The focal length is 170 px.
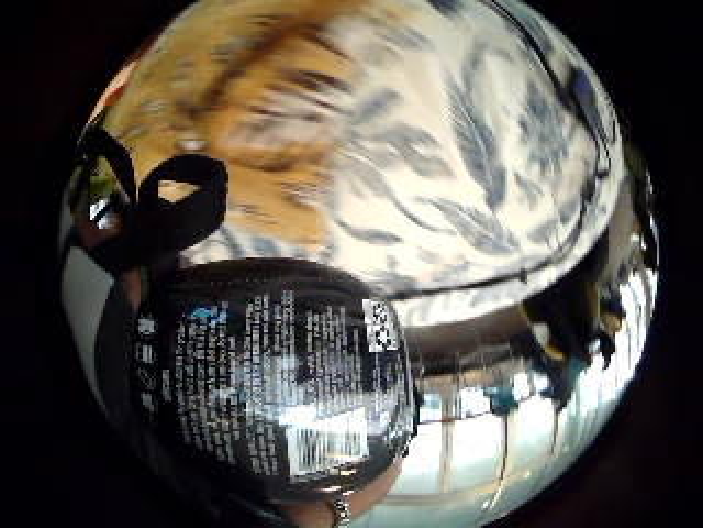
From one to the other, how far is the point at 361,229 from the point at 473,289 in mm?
148

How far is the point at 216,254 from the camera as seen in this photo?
0.614 ft

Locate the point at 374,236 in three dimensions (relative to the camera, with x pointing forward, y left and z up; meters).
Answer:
(0.141, -0.015, 0.015)

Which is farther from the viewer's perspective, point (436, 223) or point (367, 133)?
point (436, 223)

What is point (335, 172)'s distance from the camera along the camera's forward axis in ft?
0.364

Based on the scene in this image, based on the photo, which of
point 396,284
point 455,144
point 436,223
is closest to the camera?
point 455,144

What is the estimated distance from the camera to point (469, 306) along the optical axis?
0.619ft

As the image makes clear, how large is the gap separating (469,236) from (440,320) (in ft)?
0.470

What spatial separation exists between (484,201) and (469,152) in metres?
0.040

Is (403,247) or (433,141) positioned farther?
(403,247)

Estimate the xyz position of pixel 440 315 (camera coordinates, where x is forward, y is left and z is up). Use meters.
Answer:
(0.207, -0.116, -0.085)

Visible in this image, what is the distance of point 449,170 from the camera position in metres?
0.097

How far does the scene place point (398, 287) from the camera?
178 millimetres

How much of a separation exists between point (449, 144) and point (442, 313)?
0.200 m

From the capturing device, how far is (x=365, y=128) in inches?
3.52

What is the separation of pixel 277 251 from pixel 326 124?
5.12 inches

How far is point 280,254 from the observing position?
0.552 ft

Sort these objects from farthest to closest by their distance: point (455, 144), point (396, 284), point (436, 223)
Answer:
1. point (396, 284)
2. point (436, 223)
3. point (455, 144)

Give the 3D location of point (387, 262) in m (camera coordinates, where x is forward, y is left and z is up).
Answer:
(0.158, -0.030, -0.008)

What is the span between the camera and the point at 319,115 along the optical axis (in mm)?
86

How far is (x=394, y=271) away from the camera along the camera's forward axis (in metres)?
0.164

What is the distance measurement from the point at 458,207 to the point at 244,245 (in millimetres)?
215

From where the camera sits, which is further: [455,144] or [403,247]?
[403,247]
